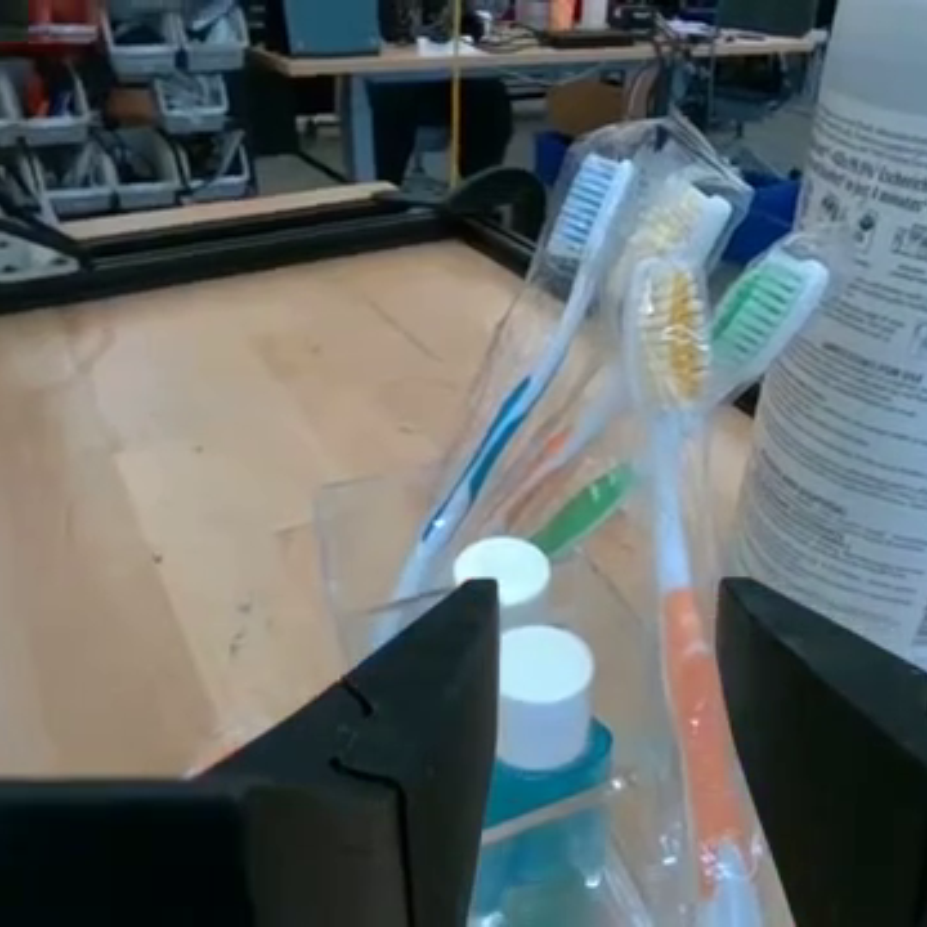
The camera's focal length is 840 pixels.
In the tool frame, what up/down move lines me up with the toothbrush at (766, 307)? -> up: 1.0 inches
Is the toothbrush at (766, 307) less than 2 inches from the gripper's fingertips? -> no
